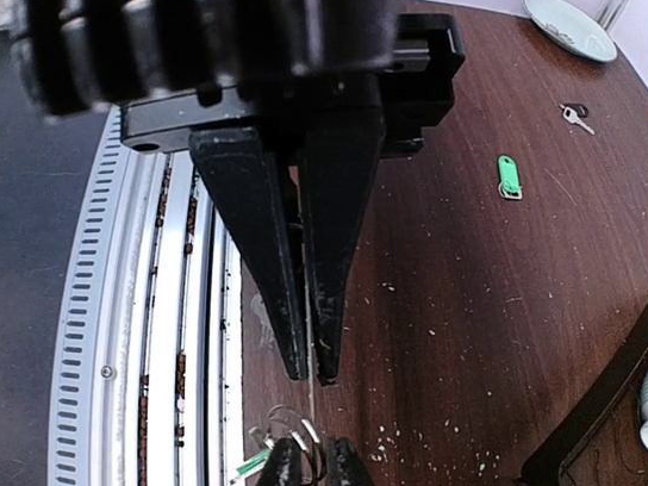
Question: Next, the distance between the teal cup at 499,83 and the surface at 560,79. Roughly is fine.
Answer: This photo doesn't show any teal cup.

Question: What distance is the dark-headed key from the camera at? Roughly is fine.
Answer: Roughly 0.46m.

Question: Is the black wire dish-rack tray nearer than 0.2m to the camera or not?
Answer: The camera can't see the black wire dish-rack tray from here.

